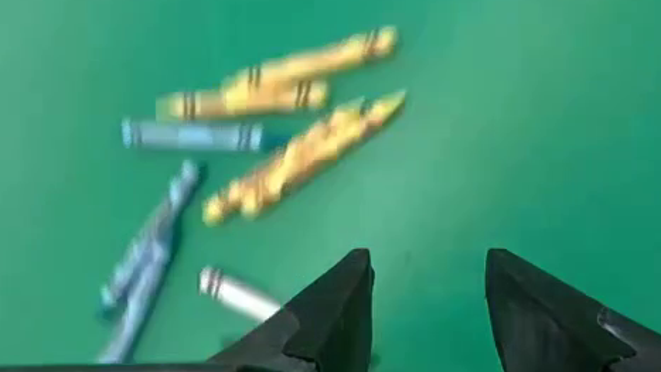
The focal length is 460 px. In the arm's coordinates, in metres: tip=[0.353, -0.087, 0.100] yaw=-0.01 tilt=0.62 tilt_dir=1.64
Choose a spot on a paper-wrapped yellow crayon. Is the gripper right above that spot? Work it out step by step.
Paper-wrapped yellow crayon: at (317, 146)
Going straight down, the gripper lands at: (422, 294)
Error right in the image ~ -0.049 m
Error up in the image ~ 0.070 m
Image right, in the arm's axes = (cos(yaw), sin(yaw)) = (cos(-0.01), sin(-0.01)) = (1.000, -0.010)
Image up, in the arm's axes = (-sin(yaw), cos(yaw)) = (0.010, 1.000)
Move = error right * image right + error up * image up = -0.049 * (1.000, -0.010) + 0.070 * (0.010, 1.000) = (-0.048, 0.070) m
Goal = tip + move = (0.353, -0.087) + (-0.048, 0.070) = (0.305, -0.017) m
Distance to move = sqrt((-0.048)**2 + 0.070**2) = 0.085 m
Lined up (within 0.02 m)? 0.085 >= 0.02, so no
